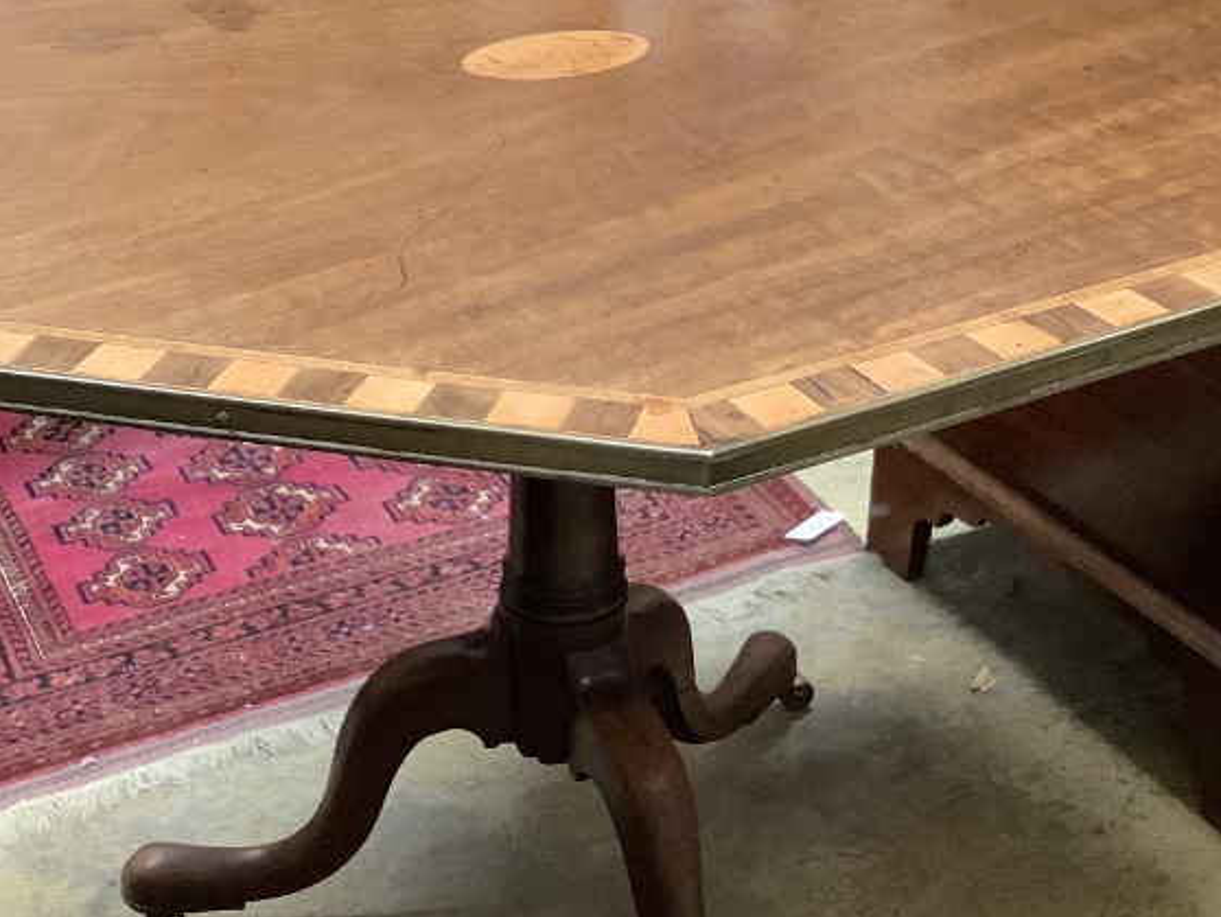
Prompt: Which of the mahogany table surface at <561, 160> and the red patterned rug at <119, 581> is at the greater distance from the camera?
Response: red patterned rug

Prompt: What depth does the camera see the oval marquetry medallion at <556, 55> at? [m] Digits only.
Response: 1.57

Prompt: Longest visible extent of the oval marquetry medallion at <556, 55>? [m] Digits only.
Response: 0.11

